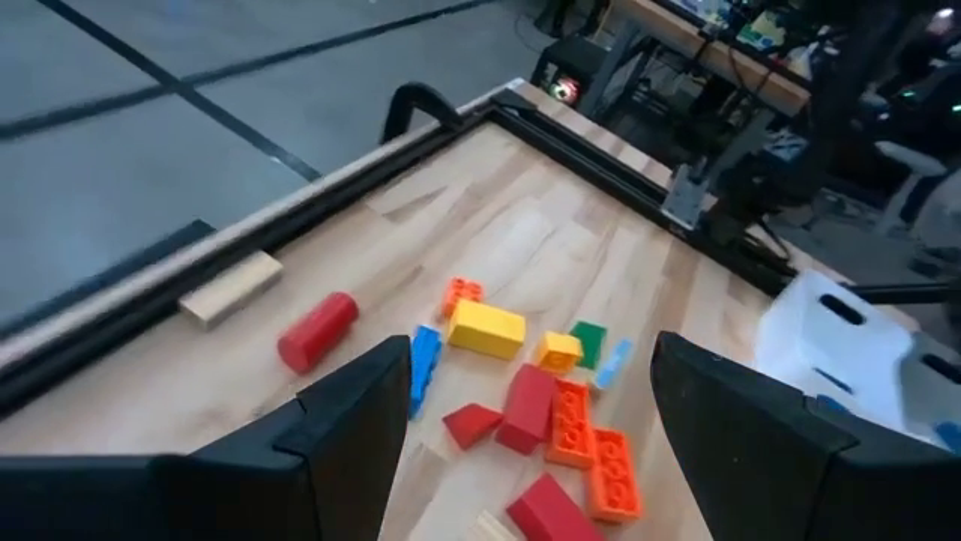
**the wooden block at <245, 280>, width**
30 mm, roughly.

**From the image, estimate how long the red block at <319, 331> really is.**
close to 66 mm

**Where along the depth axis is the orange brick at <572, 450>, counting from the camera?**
Estimated at 378 mm.

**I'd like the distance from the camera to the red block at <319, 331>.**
Roughly 354 mm.

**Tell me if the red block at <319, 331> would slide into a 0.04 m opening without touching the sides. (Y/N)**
Y

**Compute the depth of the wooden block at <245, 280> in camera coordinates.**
375 mm from the camera.

